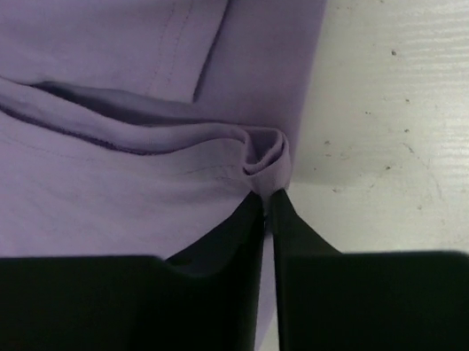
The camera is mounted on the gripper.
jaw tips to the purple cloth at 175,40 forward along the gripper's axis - 3.5 centimetres
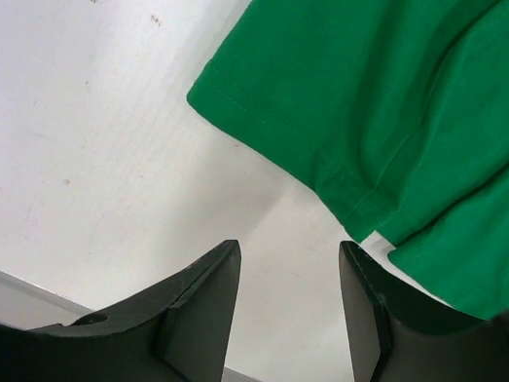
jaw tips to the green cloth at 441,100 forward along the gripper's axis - 5.5 centimetres
